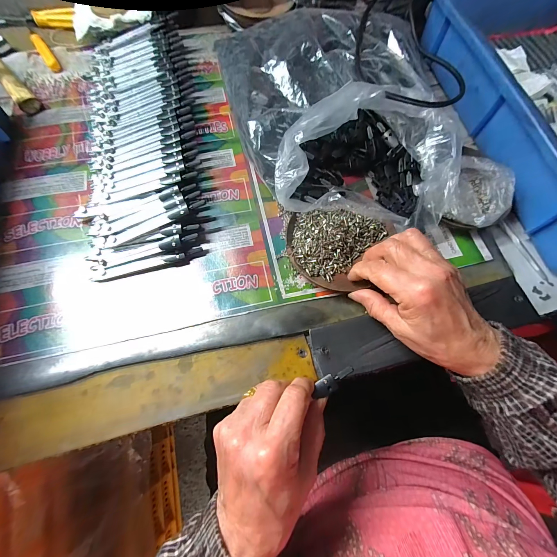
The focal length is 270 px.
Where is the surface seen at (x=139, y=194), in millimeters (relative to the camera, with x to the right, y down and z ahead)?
(-151, -91, 296)

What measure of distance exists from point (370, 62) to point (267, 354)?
353mm

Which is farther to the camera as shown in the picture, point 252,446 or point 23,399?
point 23,399

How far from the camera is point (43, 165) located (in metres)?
0.327

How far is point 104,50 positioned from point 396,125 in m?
0.416

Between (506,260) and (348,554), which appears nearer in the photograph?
(348,554)

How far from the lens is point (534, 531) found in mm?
289

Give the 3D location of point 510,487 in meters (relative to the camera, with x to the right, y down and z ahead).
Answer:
(0.277, 0.250, 0.324)

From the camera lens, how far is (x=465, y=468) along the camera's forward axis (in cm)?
32.6

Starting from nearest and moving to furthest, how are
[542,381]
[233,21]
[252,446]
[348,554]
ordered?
[252,446] → [542,381] → [348,554] → [233,21]

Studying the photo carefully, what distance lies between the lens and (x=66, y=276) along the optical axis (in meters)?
0.278

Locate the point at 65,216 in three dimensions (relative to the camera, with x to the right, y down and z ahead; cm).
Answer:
(-24.1, -7.1, 30.7)

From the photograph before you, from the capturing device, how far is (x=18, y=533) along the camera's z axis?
0.335 m

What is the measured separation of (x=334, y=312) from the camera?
0.905 feet

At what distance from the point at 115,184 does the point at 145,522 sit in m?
0.646

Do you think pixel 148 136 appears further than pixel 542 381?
Yes

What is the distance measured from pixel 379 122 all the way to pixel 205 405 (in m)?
0.367

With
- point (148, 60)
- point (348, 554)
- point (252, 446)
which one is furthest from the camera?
point (148, 60)

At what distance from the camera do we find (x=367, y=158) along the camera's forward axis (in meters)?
0.326

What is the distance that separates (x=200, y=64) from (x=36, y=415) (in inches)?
18.70

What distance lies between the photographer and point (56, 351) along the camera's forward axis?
25.5cm

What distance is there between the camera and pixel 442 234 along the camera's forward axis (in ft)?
1.023

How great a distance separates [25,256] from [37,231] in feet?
0.100
